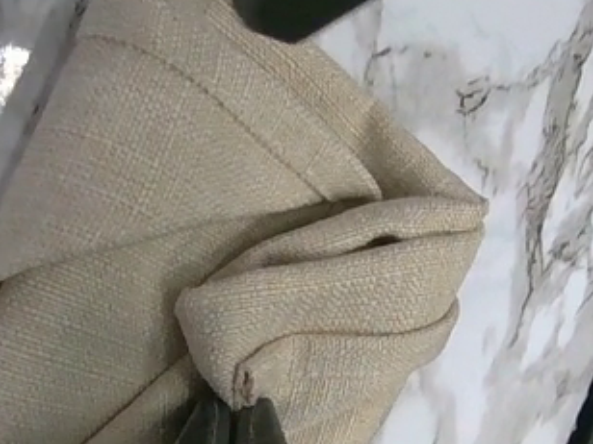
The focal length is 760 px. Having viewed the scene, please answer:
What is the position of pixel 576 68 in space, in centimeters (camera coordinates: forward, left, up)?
(23.1, -8.2, 4.5)

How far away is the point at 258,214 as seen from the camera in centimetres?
13.9

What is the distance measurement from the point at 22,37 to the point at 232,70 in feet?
0.11

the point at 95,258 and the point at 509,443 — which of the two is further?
the point at 509,443

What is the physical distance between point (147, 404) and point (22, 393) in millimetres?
23

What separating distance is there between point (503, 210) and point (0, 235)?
0.481 ft

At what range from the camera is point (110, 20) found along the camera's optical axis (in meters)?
0.12

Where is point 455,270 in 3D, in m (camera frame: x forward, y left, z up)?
(0.153, -0.032, -0.010)

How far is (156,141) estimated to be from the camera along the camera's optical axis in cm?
12.2

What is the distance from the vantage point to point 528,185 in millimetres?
225

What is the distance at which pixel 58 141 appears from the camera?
0.12 meters

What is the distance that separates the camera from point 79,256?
123 mm

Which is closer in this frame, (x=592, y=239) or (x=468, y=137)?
(x=468, y=137)

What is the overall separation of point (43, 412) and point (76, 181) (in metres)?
0.04

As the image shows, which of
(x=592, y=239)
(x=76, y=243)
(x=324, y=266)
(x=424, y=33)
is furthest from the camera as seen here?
(x=592, y=239)

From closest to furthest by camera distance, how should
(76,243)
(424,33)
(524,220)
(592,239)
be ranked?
1. (76,243)
2. (424,33)
3. (524,220)
4. (592,239)

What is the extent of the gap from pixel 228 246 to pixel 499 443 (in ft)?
0.47

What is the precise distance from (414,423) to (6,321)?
12.8 centimetres

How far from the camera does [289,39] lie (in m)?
0.10

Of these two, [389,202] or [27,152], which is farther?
[389,202]

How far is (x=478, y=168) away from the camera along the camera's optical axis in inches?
8.17

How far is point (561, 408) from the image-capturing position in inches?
10.37

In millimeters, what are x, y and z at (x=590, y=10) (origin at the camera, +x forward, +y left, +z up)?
(230, -85, 61)
